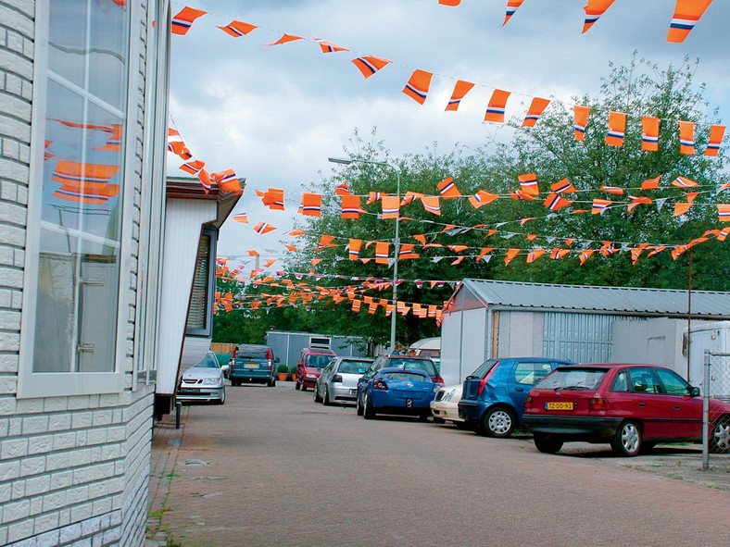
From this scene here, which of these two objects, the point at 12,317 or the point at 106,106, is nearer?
the point at 12,317

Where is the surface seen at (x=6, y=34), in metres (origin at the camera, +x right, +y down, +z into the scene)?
(-1.44, -0.96, 3.99)

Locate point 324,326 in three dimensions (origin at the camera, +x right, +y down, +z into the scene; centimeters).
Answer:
(-221, 289, 5422)

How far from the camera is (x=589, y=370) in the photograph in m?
15.8

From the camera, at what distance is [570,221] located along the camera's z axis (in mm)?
37250

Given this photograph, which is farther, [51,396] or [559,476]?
[559,476]

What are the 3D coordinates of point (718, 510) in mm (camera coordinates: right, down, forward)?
(3614, 2425, 10117)

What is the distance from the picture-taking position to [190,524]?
8.52 m

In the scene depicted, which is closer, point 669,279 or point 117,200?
point 117,200

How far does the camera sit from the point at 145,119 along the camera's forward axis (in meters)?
5.99

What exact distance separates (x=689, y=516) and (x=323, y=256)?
3637 cm

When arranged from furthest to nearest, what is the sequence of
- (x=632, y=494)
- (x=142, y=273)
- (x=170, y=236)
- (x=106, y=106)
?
(x=170, y=236)
(x=632, y=494)
(x=142, y=273)
(x=106, y=106)

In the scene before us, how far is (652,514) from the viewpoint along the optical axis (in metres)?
9.60

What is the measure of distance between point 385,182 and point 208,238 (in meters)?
31.2

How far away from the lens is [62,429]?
14.8ft

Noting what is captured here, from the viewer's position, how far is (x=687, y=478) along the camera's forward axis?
1301 centimetres

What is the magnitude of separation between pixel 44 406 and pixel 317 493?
21.1 ft

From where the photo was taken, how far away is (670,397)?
15984 mm

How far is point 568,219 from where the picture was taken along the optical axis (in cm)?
3725

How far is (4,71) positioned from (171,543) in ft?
14.7

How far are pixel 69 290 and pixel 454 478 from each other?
8.12 metres

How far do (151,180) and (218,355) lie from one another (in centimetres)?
5129

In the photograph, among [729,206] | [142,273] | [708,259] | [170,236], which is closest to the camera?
[142,273]
